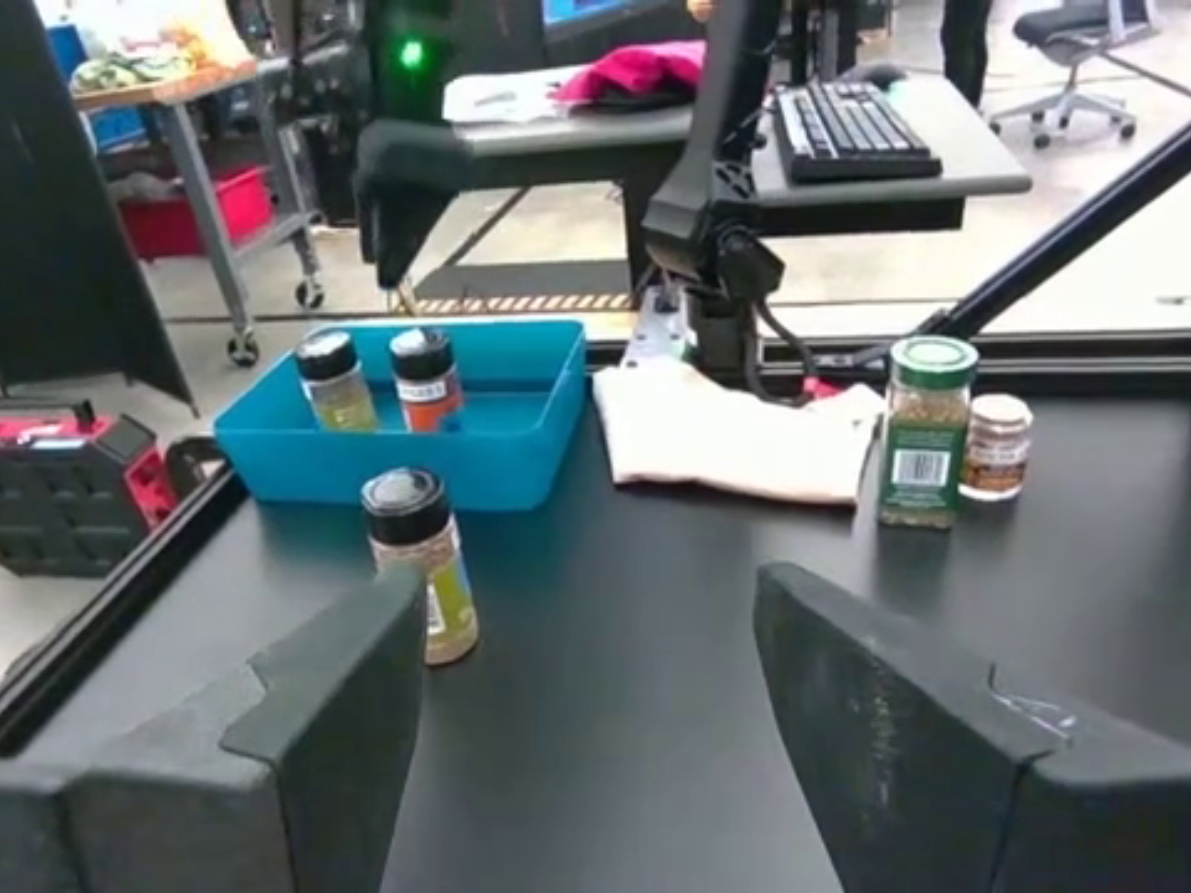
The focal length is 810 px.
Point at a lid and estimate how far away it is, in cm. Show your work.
Pixel: (400, 494)
Edges: (365, 507), (447, 507)
Size in the image = 447 - 365 = 82 px
Real size ≈ 4.1 cm
Depth = focal length × real size / size in the image = 810 × 4.1 / 82 = 40.5 cm
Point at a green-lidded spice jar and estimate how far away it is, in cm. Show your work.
Pixel: (936, 360)
Edges: (917, 524), (935, 339)
Size in the image = √((935 - 917)² + (524 - 339)²) = 186 px
Real size ≈ 11.2 cm
Depth = focal length × real size / size in the image = 810 × 11.2 / 186 = 48.8 cm
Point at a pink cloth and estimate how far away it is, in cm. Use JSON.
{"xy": [631, 70], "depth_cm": 94.5}
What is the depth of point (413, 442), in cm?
54.0
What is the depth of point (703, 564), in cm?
48.6
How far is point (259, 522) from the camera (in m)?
0.593
